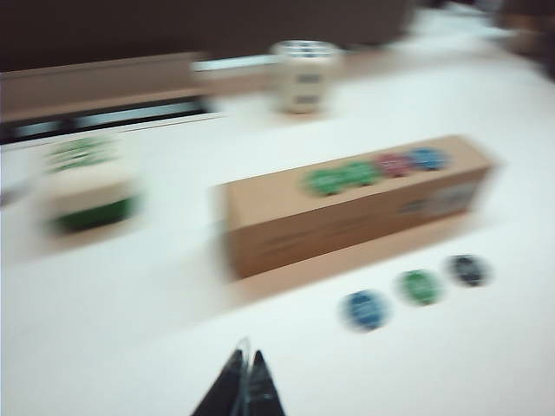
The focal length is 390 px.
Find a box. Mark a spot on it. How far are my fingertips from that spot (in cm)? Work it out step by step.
Where the fingertips would meet: at (246, 366), depth ≈ 9.5 cm
Box: at (282, 224), depth ≈ 35.0 cm
Ahead = object depth - fingertip depth = 35.0 - 9.5 = 25.5 cm
Right of the fingertips ≈ 0.7 cm
Down from the fingertips ≈ -2.4 cm
Total distance = sqrt(ahead^2 + right^2 + down^2) = sqrt(25.5^2 + 0.7^2 + (-2.4)^2) = 25.6 cm
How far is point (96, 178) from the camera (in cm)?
38.8
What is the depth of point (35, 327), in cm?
33.2
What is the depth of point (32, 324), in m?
0.334
